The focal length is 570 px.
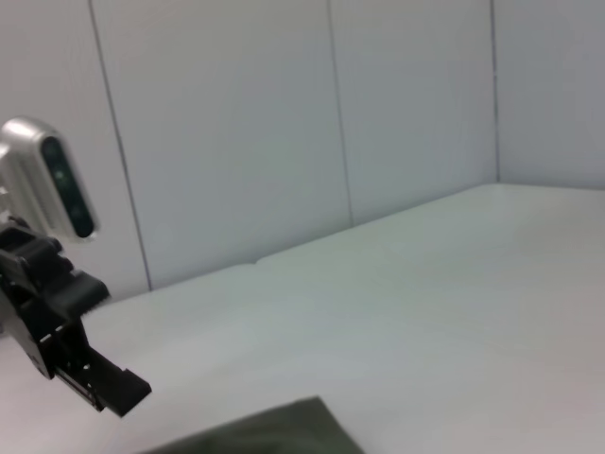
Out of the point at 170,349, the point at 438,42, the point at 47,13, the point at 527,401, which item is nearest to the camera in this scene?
the point at 527,401

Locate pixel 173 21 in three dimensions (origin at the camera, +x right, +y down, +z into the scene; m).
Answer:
(-0.196, -0.301, 0.839)

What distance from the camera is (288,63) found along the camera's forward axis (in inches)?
37.25

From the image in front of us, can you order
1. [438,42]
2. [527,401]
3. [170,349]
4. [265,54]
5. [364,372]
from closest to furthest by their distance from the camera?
[527,401] < [364,372] < [170,349] < [265,54] < [438,42]

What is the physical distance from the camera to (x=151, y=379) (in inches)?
22.71

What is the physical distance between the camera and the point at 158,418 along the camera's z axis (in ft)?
1.64

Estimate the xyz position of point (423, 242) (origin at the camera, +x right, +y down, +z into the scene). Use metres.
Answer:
(0.179, 0.022, 0.884)

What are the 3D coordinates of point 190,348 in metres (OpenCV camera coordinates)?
(-0.130, 0.133, 0.637)

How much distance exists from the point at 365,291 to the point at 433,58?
584mm

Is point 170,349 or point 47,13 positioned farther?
point 47,13

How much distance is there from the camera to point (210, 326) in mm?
687

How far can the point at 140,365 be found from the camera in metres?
0.61

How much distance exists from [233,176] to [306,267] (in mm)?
196

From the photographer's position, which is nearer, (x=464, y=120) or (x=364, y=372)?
(x=364, y=372)

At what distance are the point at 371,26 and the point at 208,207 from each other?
17.24 inches

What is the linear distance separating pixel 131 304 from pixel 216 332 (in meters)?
0.20

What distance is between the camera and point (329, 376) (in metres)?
0.52

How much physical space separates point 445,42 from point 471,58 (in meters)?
0.07

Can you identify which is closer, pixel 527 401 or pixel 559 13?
pixel 527 401

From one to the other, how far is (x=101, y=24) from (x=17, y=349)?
441mm

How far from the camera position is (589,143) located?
1.04m

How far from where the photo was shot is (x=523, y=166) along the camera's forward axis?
1.18m

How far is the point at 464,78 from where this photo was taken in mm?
1152
